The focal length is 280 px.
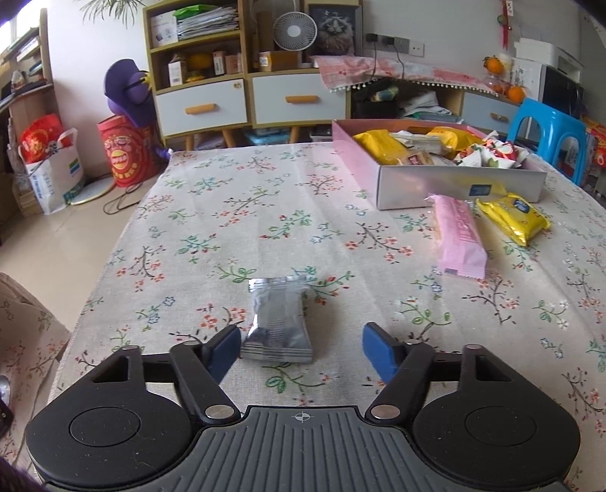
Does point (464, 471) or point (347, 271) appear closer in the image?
point (464, 471)

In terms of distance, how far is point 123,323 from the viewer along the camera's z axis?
0.552 ft

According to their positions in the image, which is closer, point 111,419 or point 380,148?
point 111,419

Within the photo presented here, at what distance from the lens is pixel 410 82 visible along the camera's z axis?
98.3 cm

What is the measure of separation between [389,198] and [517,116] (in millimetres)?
1253

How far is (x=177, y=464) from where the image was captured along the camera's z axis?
4.0 cm

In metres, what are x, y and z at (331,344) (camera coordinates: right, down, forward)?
(0.015, 0.048, 0.157)

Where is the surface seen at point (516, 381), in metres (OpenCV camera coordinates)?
(0.064, 0.036, 0.061)

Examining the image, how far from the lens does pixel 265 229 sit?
0.247 meters

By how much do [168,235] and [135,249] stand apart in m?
0.035

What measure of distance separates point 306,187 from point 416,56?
133.7 centimetres

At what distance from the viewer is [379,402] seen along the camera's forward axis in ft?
0.211

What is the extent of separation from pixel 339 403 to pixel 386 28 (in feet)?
4.909

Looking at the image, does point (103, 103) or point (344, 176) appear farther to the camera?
point (103, 103)

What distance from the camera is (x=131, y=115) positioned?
35.69 inches

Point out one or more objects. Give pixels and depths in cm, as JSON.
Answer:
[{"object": "yellow packet", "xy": [515, 217], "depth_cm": 20.9}, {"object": "pink packet", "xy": [460, 238], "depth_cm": 18.8}, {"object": "silver snack packet", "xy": [278, 319], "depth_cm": 15.4}, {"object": "table", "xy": [227, 212], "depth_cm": 27.3}]

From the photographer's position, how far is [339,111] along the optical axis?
100.5 cm

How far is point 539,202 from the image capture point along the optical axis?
0.936 ft
